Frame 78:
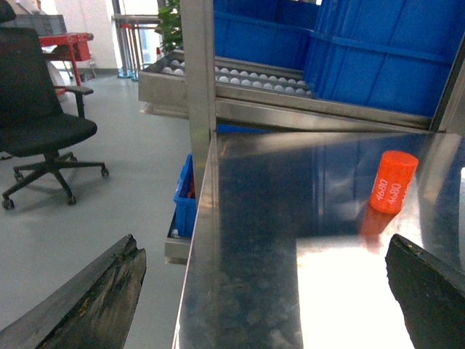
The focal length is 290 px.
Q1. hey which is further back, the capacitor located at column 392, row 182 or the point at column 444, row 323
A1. capacitor located at column 392, row 182

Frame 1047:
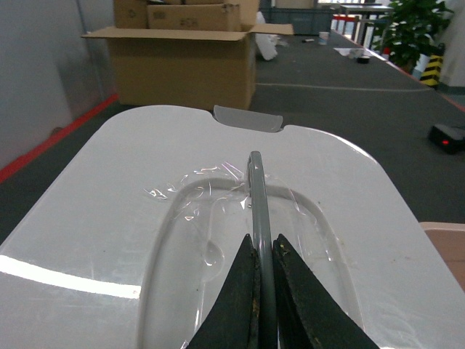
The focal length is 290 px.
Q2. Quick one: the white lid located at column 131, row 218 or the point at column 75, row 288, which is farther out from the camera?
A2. white lid located at column 131, row 218

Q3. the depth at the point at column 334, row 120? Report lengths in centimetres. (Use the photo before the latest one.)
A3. 73.3

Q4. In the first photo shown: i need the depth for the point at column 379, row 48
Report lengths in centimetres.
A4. 71.5

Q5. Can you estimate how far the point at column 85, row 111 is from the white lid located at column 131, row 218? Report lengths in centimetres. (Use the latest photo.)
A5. 99.4

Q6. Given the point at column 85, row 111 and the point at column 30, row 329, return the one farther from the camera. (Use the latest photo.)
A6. point at column 85, row 111

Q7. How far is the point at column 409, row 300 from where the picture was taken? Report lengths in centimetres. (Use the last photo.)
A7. 13.1

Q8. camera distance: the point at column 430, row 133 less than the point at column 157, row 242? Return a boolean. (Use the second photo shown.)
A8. False

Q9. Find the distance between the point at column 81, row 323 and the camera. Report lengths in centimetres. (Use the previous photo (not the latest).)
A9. 6.7

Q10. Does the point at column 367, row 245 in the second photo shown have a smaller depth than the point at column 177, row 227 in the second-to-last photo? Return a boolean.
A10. True

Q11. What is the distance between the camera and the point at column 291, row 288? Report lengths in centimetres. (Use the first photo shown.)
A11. 31.3

